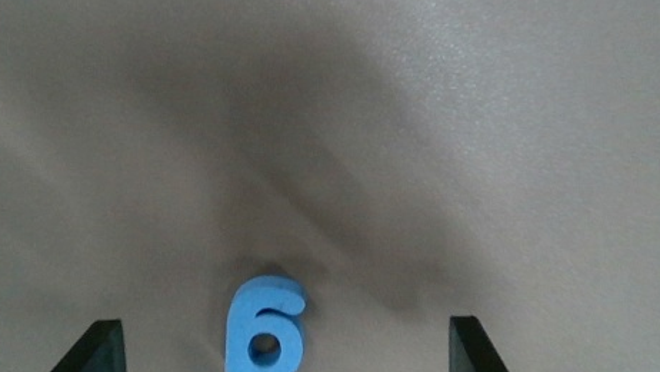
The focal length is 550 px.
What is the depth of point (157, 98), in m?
0.161
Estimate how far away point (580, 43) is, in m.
0.160
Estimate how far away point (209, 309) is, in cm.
17.3
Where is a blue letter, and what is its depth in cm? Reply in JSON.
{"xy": [266, 306], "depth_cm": 16.6}
